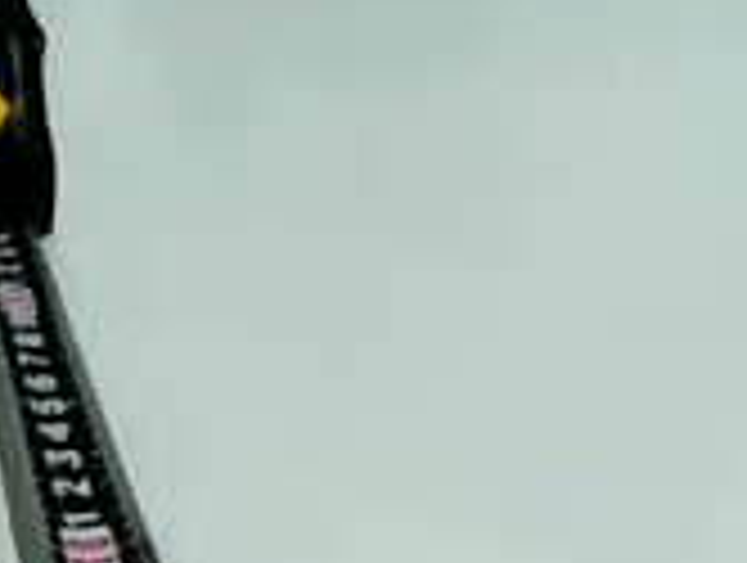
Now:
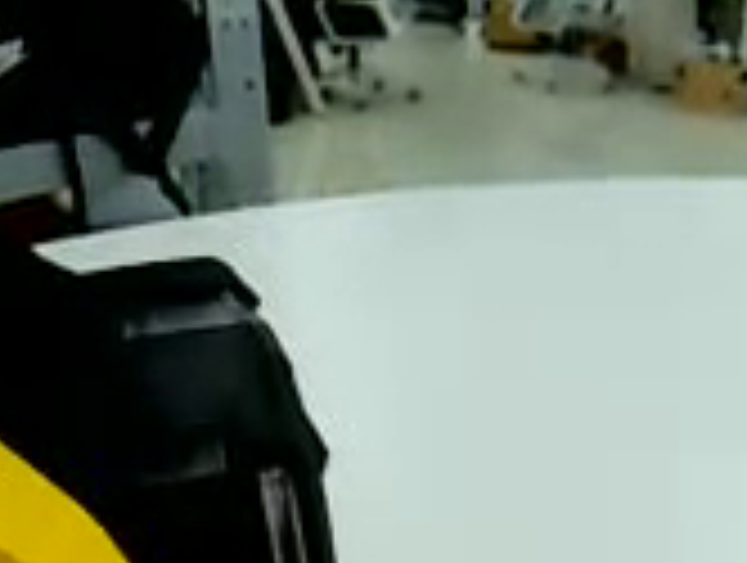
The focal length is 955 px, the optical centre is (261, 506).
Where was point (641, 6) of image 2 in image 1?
out of view
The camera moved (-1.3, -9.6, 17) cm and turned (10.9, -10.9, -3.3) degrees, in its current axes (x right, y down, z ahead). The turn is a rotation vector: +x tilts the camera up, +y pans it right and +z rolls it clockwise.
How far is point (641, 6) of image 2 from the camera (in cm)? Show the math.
In image 1: out of view, so can't triangulate
Depth ≈ 378.3 cm
